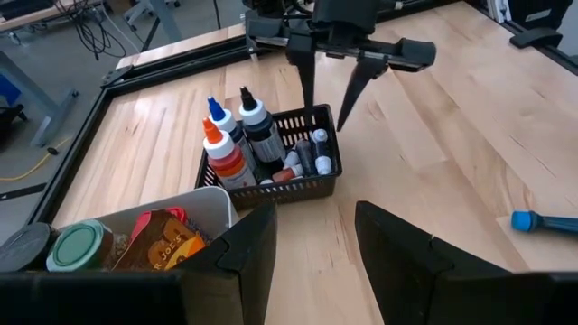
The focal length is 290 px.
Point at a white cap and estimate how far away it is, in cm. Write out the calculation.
Position in the image: (219, 149)
Endpoints: (207, 151), (231, 139)
Apparent size = √((231 - 207)² + (151 - 139)²) = 27 px
Actual size ≈ 2.6 cm
Depth = focal length × actual size / apparent size = 290 × 2.6 / 27 = 27.9 cm
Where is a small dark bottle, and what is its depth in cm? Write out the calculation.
Position in the image: (259, 126)
Endpoints: (247, 135), (273, 122)
Apparent size = √((273 - 247)² + (135 - 122)²) = 29 px
Actual size ≈ 3.2 cm
Depth = focal length × actual size / apparent size = 290 × 3.2 / 29 = 32.0 cm
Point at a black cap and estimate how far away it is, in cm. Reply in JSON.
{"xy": [249, 104], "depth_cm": 30.3}
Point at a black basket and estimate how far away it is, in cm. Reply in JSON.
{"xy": [303, 189], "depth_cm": 30.5}
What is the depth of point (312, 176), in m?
0.291
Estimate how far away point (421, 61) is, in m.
0.267
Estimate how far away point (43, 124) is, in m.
2.261
